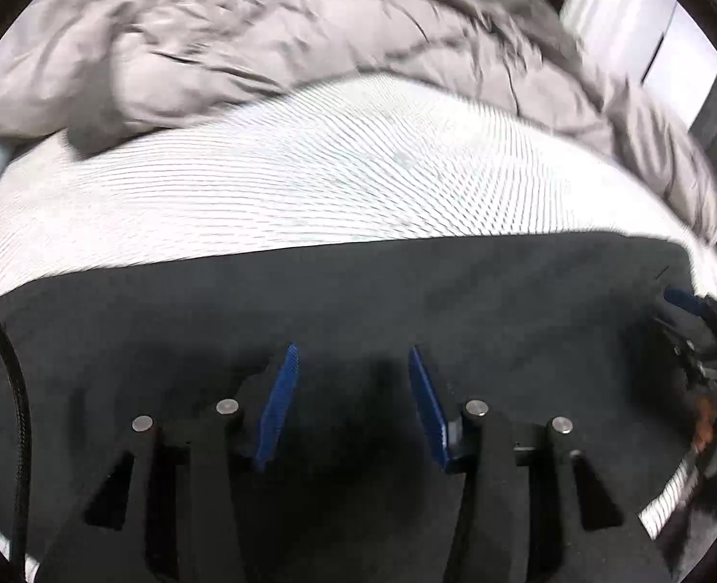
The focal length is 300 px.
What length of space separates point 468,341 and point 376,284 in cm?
6.7

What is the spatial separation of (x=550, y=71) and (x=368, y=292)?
53.9cm

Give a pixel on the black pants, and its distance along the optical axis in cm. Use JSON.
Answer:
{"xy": [362, 299], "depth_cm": 17.5}

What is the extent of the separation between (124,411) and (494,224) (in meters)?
0.309

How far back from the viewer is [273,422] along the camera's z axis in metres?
0.077

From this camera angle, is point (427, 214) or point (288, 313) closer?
point (288, 313)

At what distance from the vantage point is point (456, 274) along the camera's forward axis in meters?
0.197

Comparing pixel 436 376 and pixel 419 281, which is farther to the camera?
pixel 419 281

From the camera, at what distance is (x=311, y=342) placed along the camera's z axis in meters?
0.157

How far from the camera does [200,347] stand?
145mm

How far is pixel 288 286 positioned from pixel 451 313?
0.101 m

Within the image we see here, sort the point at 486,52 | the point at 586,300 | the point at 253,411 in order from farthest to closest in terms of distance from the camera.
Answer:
the point at 486,52 → the point at 586,300 → the point at 253,411

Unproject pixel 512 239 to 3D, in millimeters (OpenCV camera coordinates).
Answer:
(132, -43, 228)

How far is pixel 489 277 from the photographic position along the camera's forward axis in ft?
0.657

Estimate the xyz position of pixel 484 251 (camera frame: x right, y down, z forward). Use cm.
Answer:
(9.7, -3.0, 21.4)

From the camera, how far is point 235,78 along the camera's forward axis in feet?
0.850

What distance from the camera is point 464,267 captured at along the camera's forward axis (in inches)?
7.94

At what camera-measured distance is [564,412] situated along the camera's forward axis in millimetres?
151
